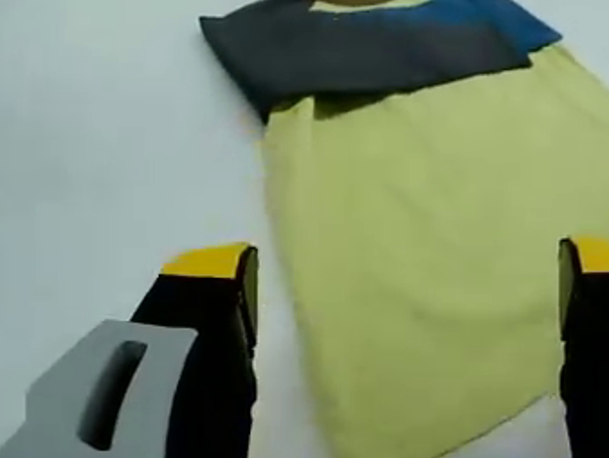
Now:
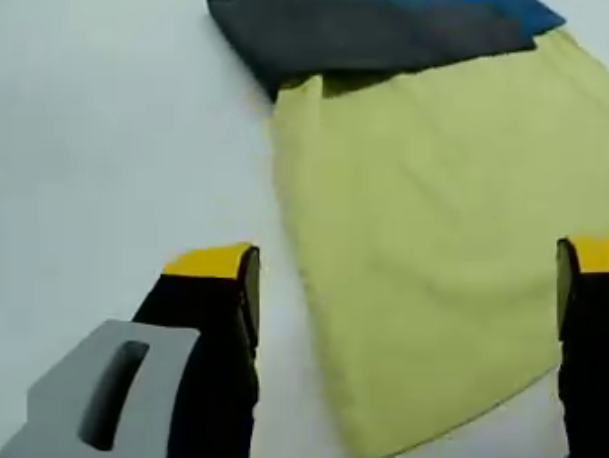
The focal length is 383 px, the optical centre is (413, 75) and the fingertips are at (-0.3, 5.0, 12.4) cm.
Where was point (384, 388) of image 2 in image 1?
[378, 411]
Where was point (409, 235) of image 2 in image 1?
[402, 258]
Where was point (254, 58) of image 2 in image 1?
[247, 80]
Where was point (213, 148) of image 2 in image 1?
[205, 170]
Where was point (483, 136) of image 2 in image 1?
[478, 156]
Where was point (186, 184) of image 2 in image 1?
[178, 205]
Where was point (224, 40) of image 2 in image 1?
[216, 60]
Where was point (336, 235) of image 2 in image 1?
[327, 258]
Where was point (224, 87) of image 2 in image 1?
[216, 107]
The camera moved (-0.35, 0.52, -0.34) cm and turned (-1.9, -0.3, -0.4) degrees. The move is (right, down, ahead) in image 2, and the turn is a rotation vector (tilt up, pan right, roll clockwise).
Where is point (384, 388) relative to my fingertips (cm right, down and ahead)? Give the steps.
Match in image 1: (378, 411)
Lens distortion: too large to triangulate
Estimated depth ~ 12.7 cm
Right of the camera ~ -1.3 cm
Down from the camera ~ 13.8 cm
From the fingertips = (right, down, depth) - fingertips = (-1.3, 13.8, 12.7) - (-0.3, 5.0, 12.4) = (-1.0, 8.8, 0.3) cm
If I closed now, would that point be between the fingertips? no
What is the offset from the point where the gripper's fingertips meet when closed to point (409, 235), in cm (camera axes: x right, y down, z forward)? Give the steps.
Match in image 1: (402, 258)
Lens distortion: too large to triangulate
Estimated depth ~ 19.6 cm
Right of the camera ~ -0.2 cm
Down from the camera ~ 8.7 cm
From the fingertips = (right, down, depth) - fingertips = (-0.2, 8.7, 19.6) - (-0.3, 5.0, 12.4) = (0.1, 3.7, 7.2) cm
If I closed now, would that point be between the fingertips? no
